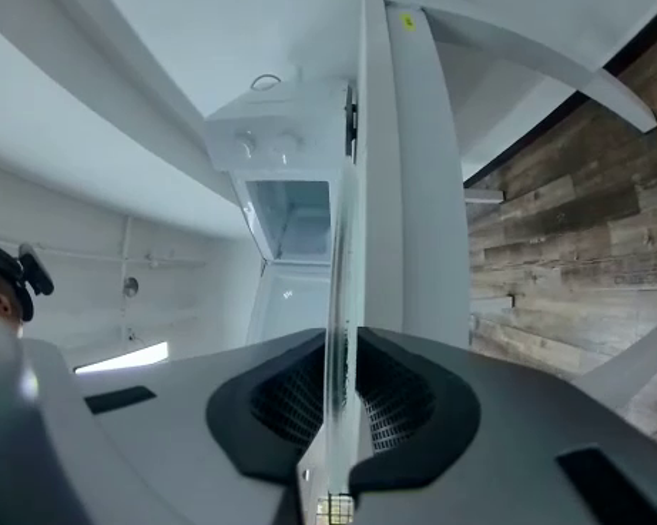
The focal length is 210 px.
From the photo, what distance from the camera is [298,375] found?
3.55 inches

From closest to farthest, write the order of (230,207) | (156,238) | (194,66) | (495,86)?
(495,86) → (194,66) → (230,207) → (156,238)

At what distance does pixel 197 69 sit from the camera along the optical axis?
0.409 m

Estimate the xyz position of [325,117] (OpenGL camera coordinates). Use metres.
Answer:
(-0.008, 0.205, -0.264)

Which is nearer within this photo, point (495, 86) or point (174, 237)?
point (495, 86)

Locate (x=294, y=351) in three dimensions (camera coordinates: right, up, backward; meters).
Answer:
(-0.015, -0.039, -0.093)

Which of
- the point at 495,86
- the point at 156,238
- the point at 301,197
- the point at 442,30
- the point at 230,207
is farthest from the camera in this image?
the point at 156,238

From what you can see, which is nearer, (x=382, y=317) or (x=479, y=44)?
(x=382, y=317)

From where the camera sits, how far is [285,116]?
0.266m

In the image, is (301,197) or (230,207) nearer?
(301,197)

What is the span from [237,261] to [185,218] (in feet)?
5.668

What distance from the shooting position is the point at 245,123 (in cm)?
27.8

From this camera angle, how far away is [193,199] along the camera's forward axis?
3.891 ft

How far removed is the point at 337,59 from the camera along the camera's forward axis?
14.70 inches

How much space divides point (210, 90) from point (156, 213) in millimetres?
1714

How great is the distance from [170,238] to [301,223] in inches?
108.76

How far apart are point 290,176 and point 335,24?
0.347 metres

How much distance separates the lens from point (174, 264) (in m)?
2.977

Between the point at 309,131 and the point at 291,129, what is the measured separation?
0.093ft

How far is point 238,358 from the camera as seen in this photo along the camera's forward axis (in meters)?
0.082

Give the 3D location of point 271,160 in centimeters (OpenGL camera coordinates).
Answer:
(-9.7, 16.4, -32.5)

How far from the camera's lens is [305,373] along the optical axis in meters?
0.096

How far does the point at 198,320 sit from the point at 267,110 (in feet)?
13.629
